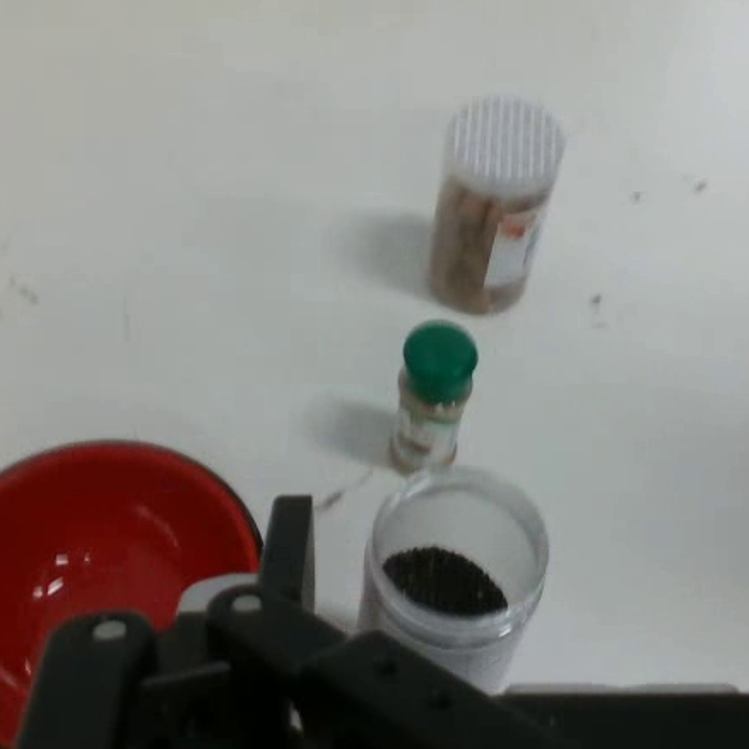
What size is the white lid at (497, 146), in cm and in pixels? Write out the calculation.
True span ~ 6.1 cm
Endpoints: (447, 146), (563, 146)
Span in pixels = 563 - 447 = 116 px
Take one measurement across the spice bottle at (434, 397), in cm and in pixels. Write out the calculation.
True span ~ 3.3 cm
Endpoints: (400, 392), (466, 403)
Span in pixels = sqrt((466 - 400)**2 + (403 - 392)**2) = 67 px
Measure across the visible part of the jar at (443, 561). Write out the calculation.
True span ~ 6.2 cm
Endpoints: (374, 530), (535, 604)
Span in pixels = sqrt((535 - 374)**2 + (604 - 530)**2) = 177 px
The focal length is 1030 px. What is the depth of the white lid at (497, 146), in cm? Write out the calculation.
Distance from the camera = focal length * true span / span in pixels = 1030 * 6.1 / 116 = 54.2 cm
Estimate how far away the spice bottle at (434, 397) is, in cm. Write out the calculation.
Distance from the camera = focal length * true span / span in pixels = 1030 * 3.3 / 67 = 50.7 cm
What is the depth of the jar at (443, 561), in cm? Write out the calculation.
Distance from the camera = focal length * true span / span in pixels = 1030 * 6.2 / 177 = 36.1 cm
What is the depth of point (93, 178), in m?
0.68
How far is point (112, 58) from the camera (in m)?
0.75
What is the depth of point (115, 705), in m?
0.11
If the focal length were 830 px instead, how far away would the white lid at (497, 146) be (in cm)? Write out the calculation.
Distance from the camera = focal length * true span / span in pixels = 830 * 6.1 / 116 = 43.6 cm
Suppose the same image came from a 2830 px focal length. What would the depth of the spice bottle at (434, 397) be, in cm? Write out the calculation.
Distance from the camera = focal length * true span / span in pixels = 2830 * 3.3 / 67 = 139.4 cm
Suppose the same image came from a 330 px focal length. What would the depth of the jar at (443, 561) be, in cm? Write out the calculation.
Distance from the camera = focal length * true span / span in pixels = 330 * 6.2 / 177 = 11.6 cm
